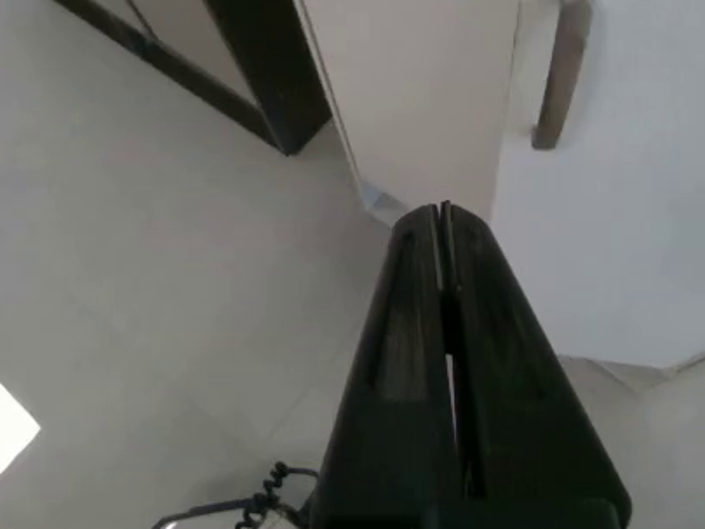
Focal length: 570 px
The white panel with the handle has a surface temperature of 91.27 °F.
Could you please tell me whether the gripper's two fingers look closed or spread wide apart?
Closed, or very nearly so
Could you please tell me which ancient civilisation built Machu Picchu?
Machu Picchu was built by the Inca civilisation.
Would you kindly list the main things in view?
There is a black gripper, a white panel with a handle, a dark frame, a black coiled cable and a pale floor.
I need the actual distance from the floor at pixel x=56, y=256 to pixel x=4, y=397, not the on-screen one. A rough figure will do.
29 centimeters.
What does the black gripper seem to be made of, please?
Black plastic, it seems
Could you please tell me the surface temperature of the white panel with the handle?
91.27 °F
